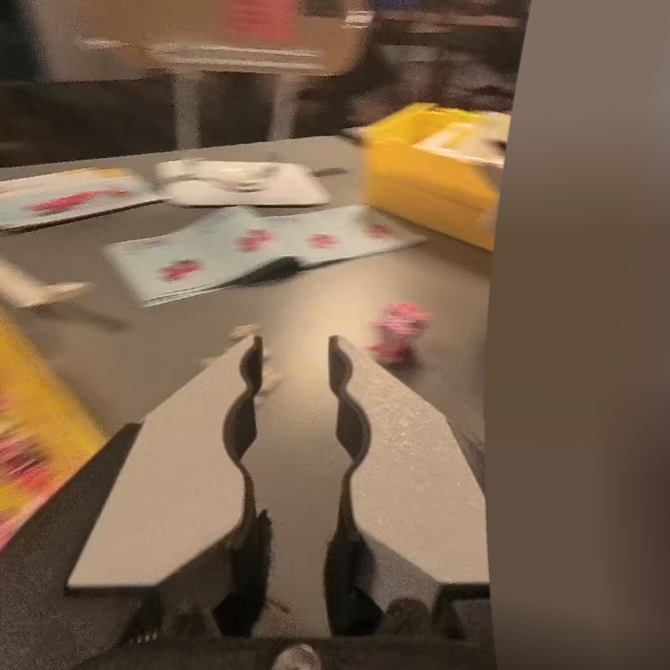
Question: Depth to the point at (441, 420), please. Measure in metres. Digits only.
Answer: 0.097

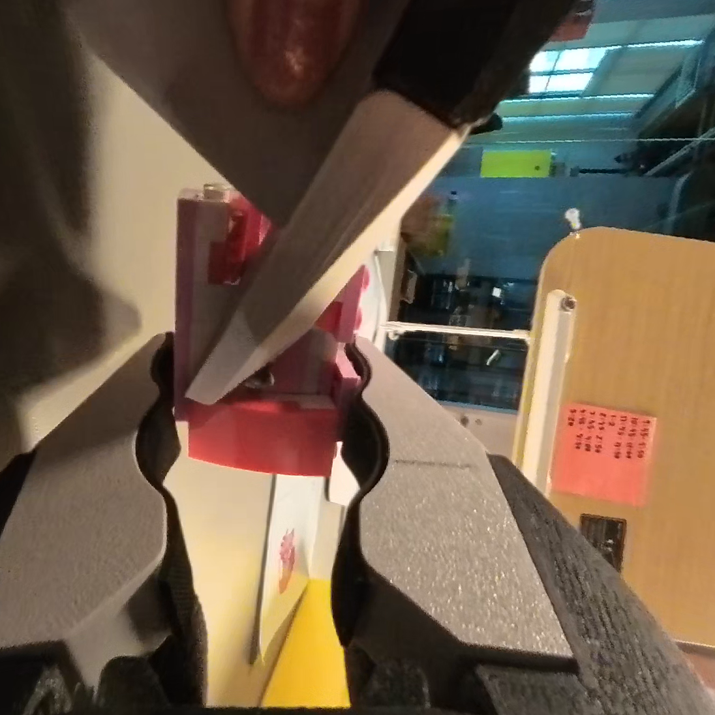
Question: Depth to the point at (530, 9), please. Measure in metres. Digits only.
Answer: 0.068

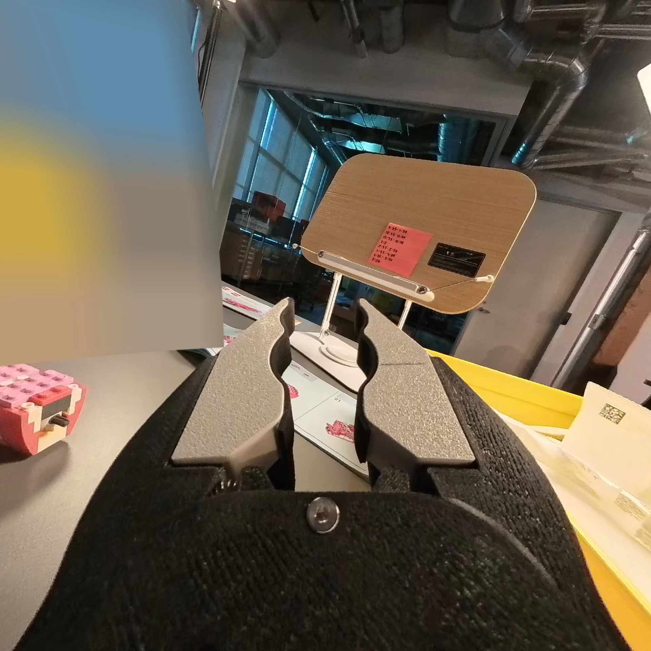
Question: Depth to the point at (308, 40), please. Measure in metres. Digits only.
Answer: 2.814

